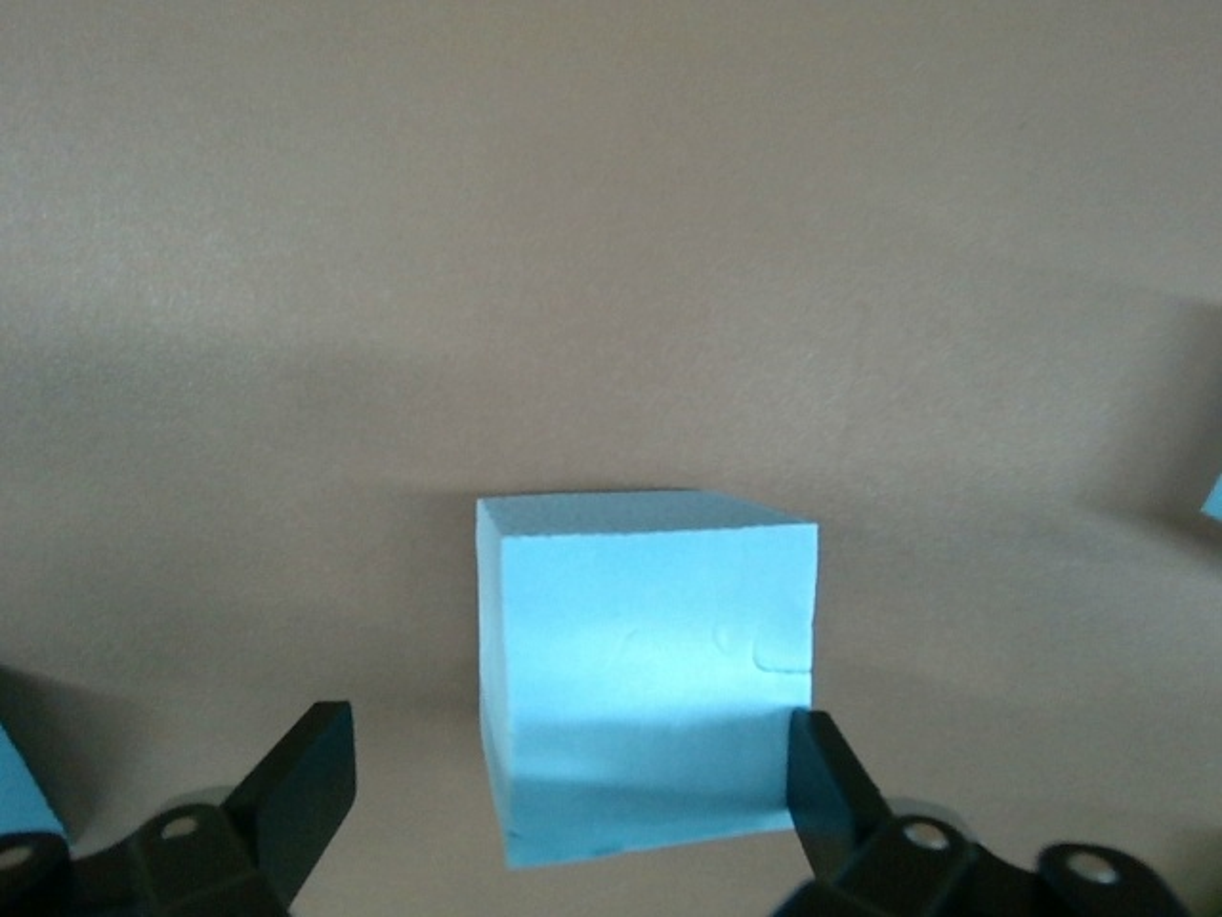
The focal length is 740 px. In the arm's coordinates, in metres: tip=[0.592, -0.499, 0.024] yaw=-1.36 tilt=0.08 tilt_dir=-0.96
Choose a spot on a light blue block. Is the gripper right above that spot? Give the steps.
Light blue block: pixel (646, 619)
Where the gripper would land: (570, 746)
Error right in the picture ≈ 0.014 m
Error up in the picture ≈ 0.036 m
Picture right, in the arm's axes = (cos(yaw), sin(yaw)) = (cos(-1.36), sin(-1.36)) = (0.209, -0.978)
Picture up, in the arm's axes = (-sin(yaw), cos(yaw)) = (0.978, 0.209)
Move = error right * picture right + error up * picture up = 0.014 * (0.209, -0.978) + 0.036 * (0.978, 0.209) = (0.038, -0.006) m
Goal = tip + move = (0.592, -0.499) + (0.038, -0.006) = (0.630, -0.505) m
Length of the move = sqrt(0.038^2 + (-0.006)^2) = 0.038 m
Lined up (within 0.02 m)? 0.038 >= 0.02, so no
